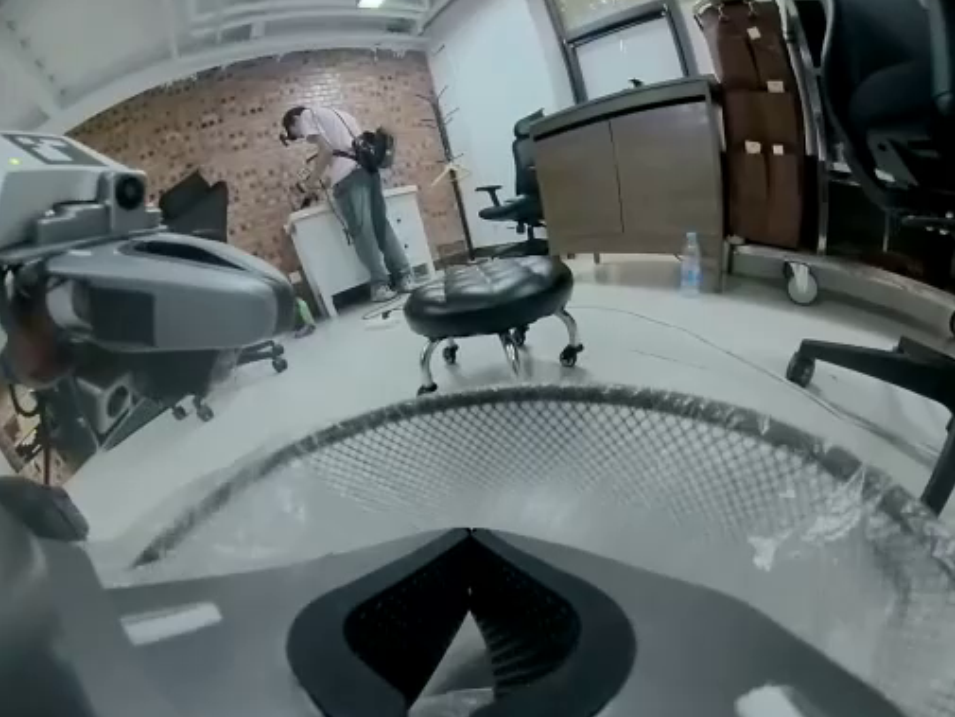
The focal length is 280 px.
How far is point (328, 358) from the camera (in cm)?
113.0
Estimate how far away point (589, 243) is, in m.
1.13
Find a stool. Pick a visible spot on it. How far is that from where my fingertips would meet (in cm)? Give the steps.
Where the fingertips would meet: pixel (456, 531), depth ≈ 10.7 cm
Stool: pixel (496, 297), depth ≈ 41.2 cm
Forward = object depth − fingertip depth = 41.2 − 10.7 = 30.5 cm
Right of the fingertips ≈ 4.0 cm
Down from the fingertips ≈ -20.1 cm
Total distance = √(forward² + right² + down²) = √(30.5² + 4.0² + (-20.1)²) = 36.7 cm
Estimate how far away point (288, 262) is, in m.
2.03
